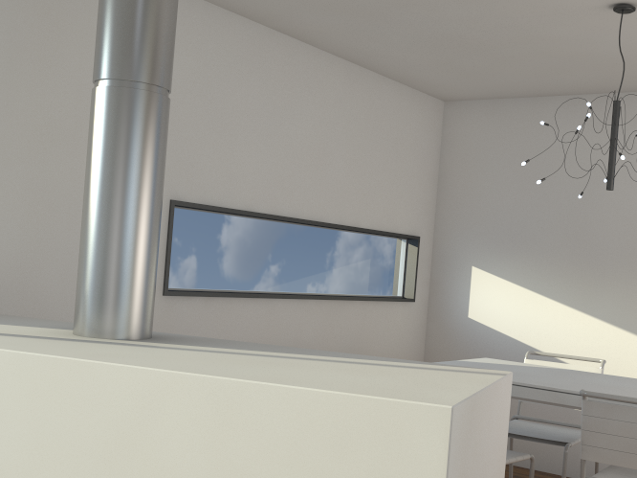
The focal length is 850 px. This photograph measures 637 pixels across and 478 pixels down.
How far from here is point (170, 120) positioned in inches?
144

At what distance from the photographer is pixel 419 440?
1.64m

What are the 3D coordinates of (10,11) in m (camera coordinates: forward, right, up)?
(3.07, -1.06, 0.79)

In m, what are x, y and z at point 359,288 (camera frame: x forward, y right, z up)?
(4.92, 0.24, -0.29)

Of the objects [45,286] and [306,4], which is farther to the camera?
[306,4]

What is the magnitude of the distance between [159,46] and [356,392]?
1.25m

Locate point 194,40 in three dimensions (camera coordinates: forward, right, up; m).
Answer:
(3.74, -0.53, 0.85)

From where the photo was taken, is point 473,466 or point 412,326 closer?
point 473,466

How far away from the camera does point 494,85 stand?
190 inches

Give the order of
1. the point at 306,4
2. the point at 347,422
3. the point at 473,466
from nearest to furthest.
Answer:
the point at 347,422
the point at 473,466
the point at 306,4

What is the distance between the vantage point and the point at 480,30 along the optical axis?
379 cm

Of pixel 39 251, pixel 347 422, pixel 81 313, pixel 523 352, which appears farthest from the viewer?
pixel 523 352

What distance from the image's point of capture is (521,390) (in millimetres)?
3009

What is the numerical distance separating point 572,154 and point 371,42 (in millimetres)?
1459

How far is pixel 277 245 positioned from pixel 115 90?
2.00 m

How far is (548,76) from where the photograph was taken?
4488mm

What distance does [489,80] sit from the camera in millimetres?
4730

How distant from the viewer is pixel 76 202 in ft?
10.8

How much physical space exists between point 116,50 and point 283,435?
1255mm

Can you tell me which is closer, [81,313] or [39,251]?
[81,313]

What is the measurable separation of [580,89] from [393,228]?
1.32 m

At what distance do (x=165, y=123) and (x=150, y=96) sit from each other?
0.09 meters

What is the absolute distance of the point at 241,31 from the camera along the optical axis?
396cm
